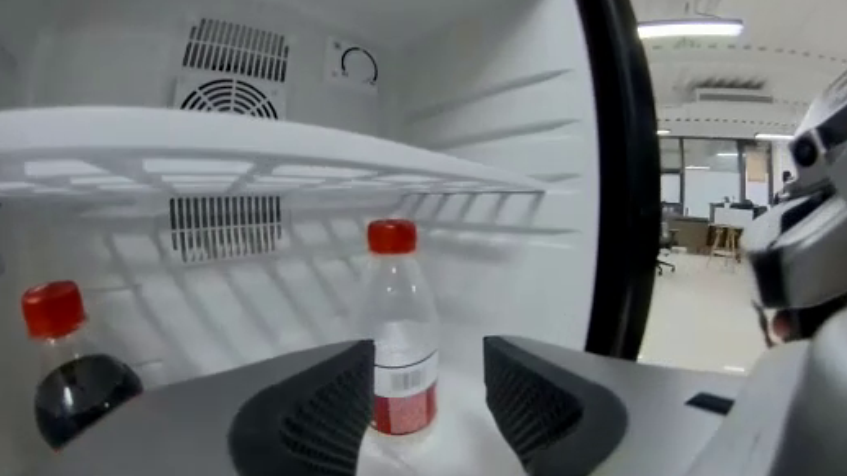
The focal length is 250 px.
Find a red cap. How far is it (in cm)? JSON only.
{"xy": [388, 234], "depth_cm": 14.8}
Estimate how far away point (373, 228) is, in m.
0.150
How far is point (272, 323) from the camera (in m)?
0.187
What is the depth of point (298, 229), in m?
0.205
